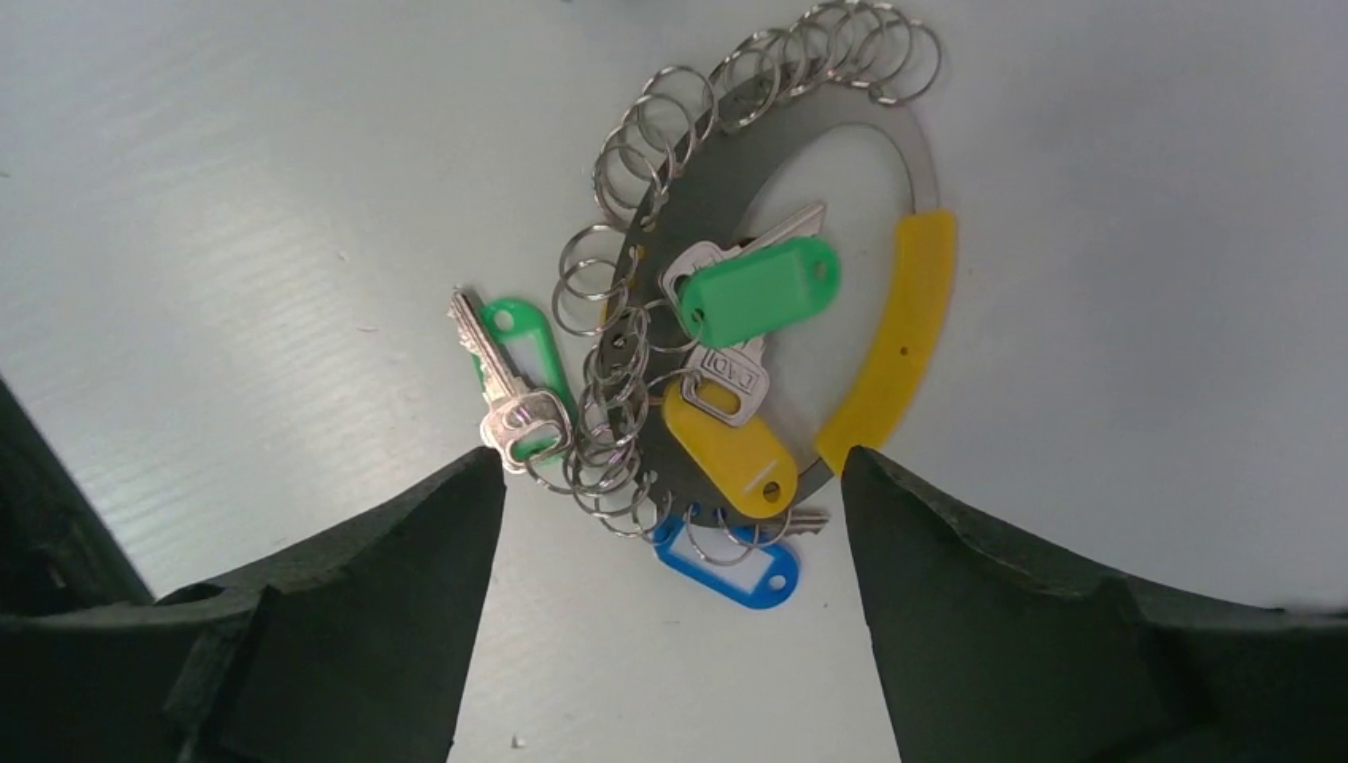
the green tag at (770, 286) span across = 2 centimeters
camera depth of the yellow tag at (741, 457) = 19 centimeters
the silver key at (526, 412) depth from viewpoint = 19 centimeters
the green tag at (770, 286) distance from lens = 19 centimeters
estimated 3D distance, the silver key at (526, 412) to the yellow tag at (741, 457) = 6 centimeters
